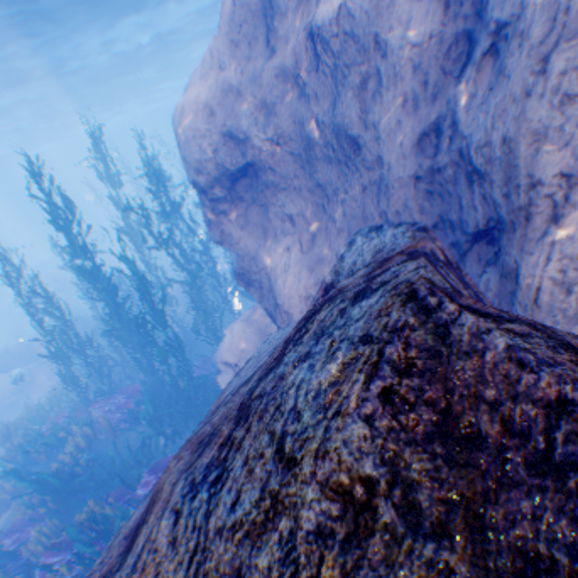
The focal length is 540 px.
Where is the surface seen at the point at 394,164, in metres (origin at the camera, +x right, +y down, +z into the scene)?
(1.41, -1.58, 7.34)

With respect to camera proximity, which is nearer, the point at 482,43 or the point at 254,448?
the point at 254,448

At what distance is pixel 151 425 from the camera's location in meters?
12.9

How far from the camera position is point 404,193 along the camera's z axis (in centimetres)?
716

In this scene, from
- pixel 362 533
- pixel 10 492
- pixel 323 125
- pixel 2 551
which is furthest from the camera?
pixel 10 492

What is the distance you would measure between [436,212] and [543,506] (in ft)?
18.1

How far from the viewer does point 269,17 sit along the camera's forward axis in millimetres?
9282

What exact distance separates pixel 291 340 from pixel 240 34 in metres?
8.17

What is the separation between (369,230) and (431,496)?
2.72 meters

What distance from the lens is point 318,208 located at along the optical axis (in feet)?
30.2

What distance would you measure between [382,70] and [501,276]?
11.4 ft

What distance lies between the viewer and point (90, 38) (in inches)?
1058

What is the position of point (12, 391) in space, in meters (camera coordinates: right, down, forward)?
(-12.18, 4.66, 24.07)

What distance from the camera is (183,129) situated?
398 inches

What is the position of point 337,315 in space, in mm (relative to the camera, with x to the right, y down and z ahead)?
(223, 131, 2443)

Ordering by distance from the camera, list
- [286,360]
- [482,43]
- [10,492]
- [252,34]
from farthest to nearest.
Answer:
[10,492] → [252,34] → [482,43] → [286,360]

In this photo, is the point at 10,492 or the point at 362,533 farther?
the point at 10,492

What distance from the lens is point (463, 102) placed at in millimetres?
6104

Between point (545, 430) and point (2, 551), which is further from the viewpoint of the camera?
point (2, 551)

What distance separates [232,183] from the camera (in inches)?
392

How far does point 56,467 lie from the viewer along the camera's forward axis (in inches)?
518

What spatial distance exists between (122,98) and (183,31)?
16924 mm

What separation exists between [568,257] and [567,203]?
1.50 feet
